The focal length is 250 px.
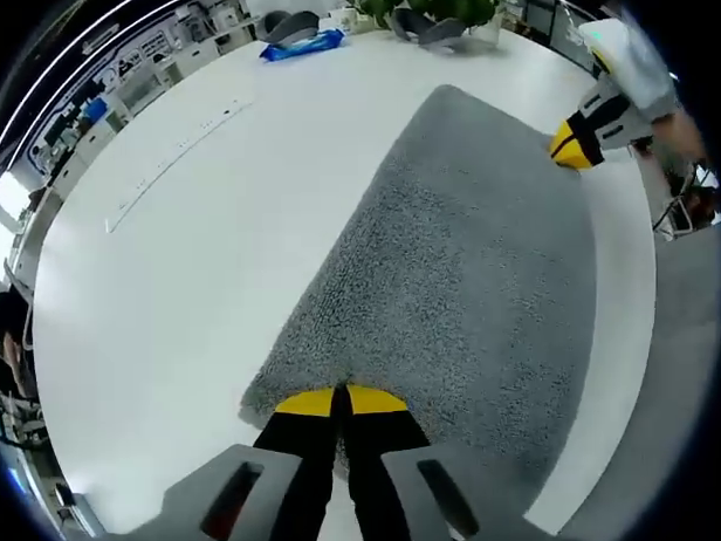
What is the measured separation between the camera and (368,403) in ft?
0.290

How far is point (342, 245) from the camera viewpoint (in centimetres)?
14.2

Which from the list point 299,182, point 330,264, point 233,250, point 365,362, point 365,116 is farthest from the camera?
point 365,116

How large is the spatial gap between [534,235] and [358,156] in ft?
0.490

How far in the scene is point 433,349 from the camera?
0.115 meters

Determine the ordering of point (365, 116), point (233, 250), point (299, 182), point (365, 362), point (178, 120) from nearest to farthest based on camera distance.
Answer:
point (365, 362) → point (233, 250) → point (299, 182) → point (365, 116) → point (178, 120)

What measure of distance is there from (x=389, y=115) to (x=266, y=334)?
0.229 metres

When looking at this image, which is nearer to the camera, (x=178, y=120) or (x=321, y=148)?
(x=321, y=148)

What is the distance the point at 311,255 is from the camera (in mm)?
156

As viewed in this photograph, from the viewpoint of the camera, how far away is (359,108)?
8.94 inches

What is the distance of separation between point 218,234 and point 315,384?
13.7 cm

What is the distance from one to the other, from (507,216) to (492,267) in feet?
0.143

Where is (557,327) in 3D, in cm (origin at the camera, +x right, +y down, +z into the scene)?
(12.2, 3.4, 11.4)

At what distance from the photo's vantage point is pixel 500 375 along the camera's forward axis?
4.22 inches

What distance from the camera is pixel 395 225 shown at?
0.142 m

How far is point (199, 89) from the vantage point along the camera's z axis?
35.8 cm

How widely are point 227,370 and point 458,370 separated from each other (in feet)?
0.436

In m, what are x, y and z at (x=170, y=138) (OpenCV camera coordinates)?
(-0.300, -0.213, 0.266)

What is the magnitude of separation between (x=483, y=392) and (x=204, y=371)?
167 millimetres

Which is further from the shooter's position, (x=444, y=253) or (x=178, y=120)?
(x=178, y=120)

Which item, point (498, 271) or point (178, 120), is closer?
point (498, 271)

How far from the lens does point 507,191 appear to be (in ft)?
0.499

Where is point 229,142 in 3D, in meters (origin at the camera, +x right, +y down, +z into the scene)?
(-0.146, -0.146, 0.225)
